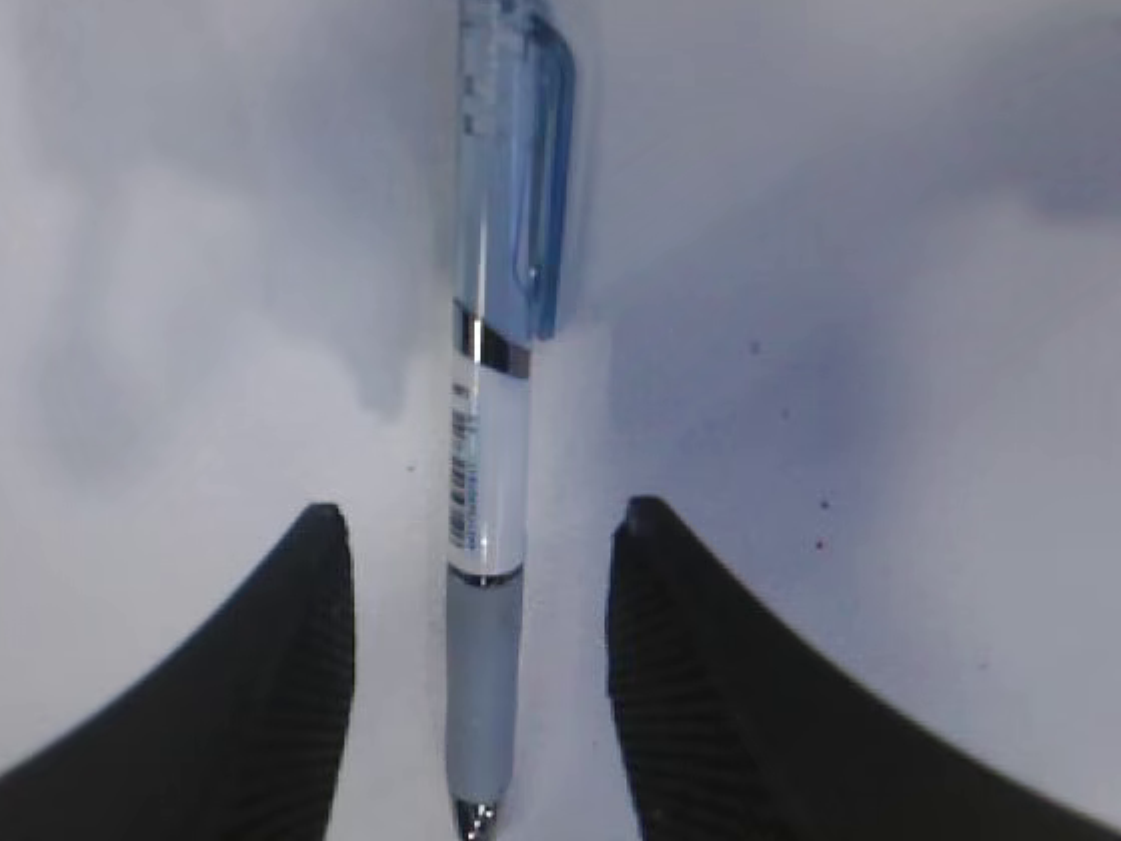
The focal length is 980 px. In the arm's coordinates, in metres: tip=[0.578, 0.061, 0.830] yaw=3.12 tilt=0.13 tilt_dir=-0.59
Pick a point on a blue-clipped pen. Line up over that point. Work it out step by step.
Blue-clipped pen: at (491, 383)
Where the gripper would land: (488, 450)
Offset right in the picture ≈ 0.000 m
Offset up in the picture ≈ 0.010 m
Picture right, in the arm's axes = (cos(yaw), sin(yaw)) = (cos(3.12), sin(3.12)) = (-1.000, 0.022)
Picture up, in the arm's axes = (-sin(yaw), cos(yaw)) = (-0.022, -1.000)
Move = offset right × picture right + offset up × picture up = 0.000 × (-1.000, 0.022) + 0.010 × (-0.022, -1.000) = (0.000, -0.010) m
Goal = tip + move = (0.578, 0.061) + (0.000, -0.010) = (0.578, 0.051) m
Length of the move = √(0.000² + (-0.010)²) = 0.010 m
Already lined up (within 0.02 m)? 0.010 < 0.02, so yes
